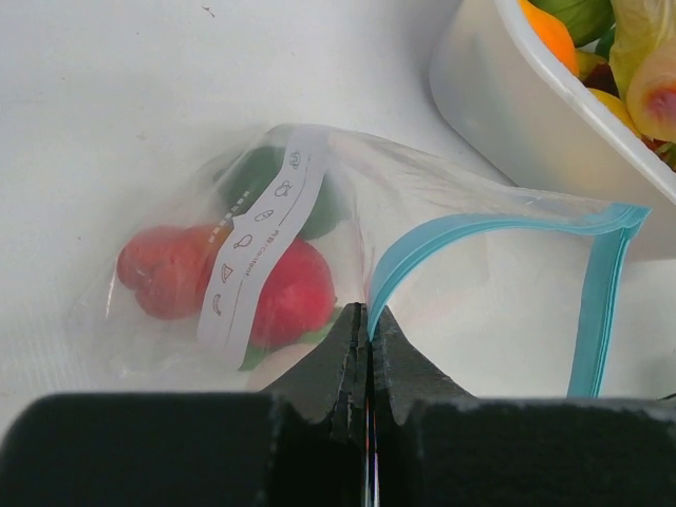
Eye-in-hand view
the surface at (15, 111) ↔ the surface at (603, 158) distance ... 42 cm
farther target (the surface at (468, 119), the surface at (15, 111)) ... the surface at (468, 119)
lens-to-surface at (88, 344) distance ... 32 cm
